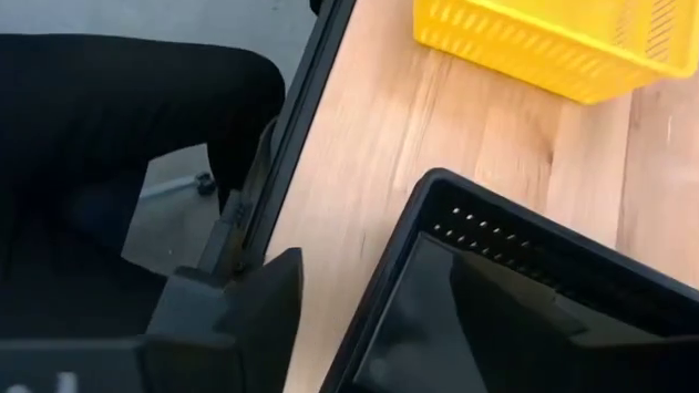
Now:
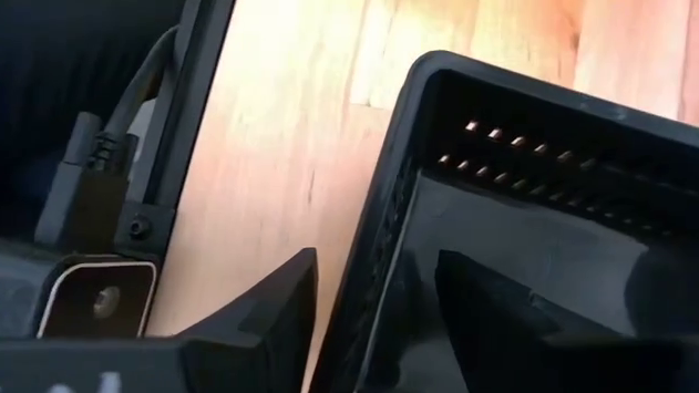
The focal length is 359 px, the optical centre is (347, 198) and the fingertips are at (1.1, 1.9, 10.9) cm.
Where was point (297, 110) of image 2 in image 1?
[355, 191]
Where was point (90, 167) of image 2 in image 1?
[232, 225]
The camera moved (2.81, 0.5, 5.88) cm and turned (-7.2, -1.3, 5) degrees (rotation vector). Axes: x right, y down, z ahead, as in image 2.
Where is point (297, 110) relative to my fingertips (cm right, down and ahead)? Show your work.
Same point in image 1: (355, 191)
Lens distortion: small
With the camera's turn undone = (355, 191) rotated by (7.2, 1.3, -5) degrees = (361, 145)
Disparity in x = 361 - 297 = 64 px
Pixels from centre = 361 - 347 = 14 px
Depth = (focal length · move right - pixels from centre · move ahead) / disparity = (359 · 2.81 - 14 · 5.88) / 64 = (1008.79 - 82.32) / 64 = 926.47 / 64 = 14.5 cm
Right of the camera = (x - centre x) · depth / focal length = (297 - 347) · 14.5 / 359 = -2.0 cm
Down from the camera = (y - centre y) · depth / focal length = (110 - 198) · 14.5 / 359 = -3.6 cm
Offset = (right, down, depth) - fingertips = (-2.0, -3.6, 14.5) - (1.1, 1.9, 10.9) = (-3.1, -5.5, 3.6) cm
Between the fingers? no
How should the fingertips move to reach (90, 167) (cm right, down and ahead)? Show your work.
Same point in image 1: (232, 225)
Lens distortion: small
With the camera's turn undone = (232, 225) rotated by (7.2, 1.3, -5) degrees = (242, 189)
Disparity in x = 242 - 90 = 152 px
Pixels from centre = 242 - 347 = -105 px
Depth = (focal length · move right - pixels from centre · move ahead) / disparity = (359 · 2.81 - (-105) · 5.88) / 152 = (1008.79 - (-617.4)) / 152 = 1626.19 / 152 = 10.7 cm
Right of the camera = (x - centre x) · depth / focal length = (90 - 347) · 10.7 / 359 = -7.7 cm
Down from the camera = (y - centre y) · depth / focal length = (167 - 198) · 10.7 / 359 = -0.9 cm
Offset = (right, down, depth) - fingertips = (-7.7, -0.9, 10.7) - (1.1, 1.9, 10.9) = (-8.8, -2.8, -0.2) cm
Between the fingers? no
